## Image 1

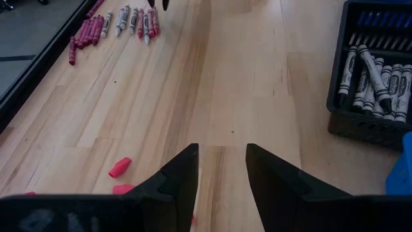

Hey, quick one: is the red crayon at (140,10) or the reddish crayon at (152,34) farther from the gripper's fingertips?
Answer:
The red crayon.
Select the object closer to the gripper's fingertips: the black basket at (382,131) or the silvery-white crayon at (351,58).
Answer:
The black basket.
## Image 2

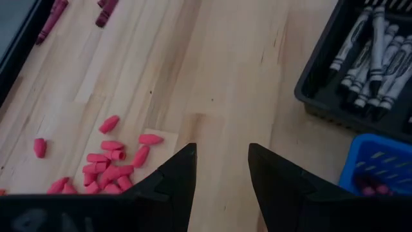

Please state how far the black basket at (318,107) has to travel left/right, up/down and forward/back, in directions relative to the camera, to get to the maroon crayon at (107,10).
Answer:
Left: 23.1 centimetres, then up: 16.0 centimetres, then forward: 17.5 centimetres.
